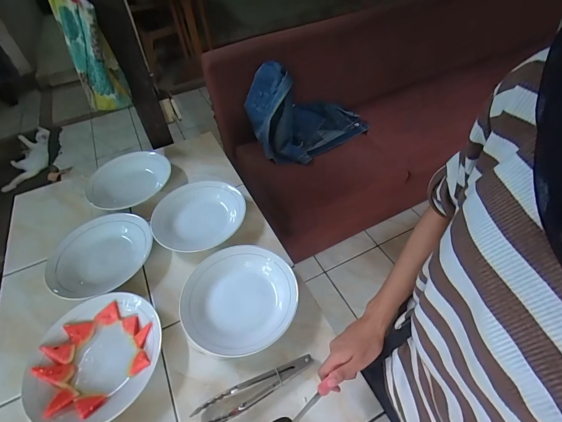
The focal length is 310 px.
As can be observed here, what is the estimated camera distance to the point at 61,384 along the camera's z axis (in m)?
0.522

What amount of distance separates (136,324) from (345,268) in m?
1.031

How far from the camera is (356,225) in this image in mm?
1491

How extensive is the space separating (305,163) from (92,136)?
1540 millimetres

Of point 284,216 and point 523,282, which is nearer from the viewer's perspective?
point 523,282

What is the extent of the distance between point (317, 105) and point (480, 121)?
1.302 m

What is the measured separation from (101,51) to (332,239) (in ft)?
3.663

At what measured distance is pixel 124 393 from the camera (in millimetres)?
511

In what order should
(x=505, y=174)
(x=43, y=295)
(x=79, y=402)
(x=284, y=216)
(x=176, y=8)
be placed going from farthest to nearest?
(x=176, y=8)
(x=284, y=216)
(x=43, y=295)
(x=79, y=402)
(x=505, y=174)

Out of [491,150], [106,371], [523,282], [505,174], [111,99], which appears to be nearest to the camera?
[523,282]

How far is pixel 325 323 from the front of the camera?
23.07 inches

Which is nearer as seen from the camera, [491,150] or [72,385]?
[491,150]

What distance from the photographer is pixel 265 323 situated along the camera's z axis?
574 millimetres

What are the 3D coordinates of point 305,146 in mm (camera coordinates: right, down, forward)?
(111, -292, 1404)

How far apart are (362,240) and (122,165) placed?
3.558 feet

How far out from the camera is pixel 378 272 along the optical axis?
1.429 m

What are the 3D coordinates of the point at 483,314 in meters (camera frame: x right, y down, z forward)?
(0.145, 0.075, 0.222)

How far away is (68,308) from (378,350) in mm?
596

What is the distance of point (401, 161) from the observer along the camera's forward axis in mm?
1456

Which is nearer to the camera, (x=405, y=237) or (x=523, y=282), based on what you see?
(x=523, y=282)

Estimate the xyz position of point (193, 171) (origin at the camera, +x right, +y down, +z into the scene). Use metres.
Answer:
(-0.252, -0.113, 0.891)

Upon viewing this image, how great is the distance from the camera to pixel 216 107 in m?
1.470

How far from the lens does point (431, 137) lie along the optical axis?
1528 mm
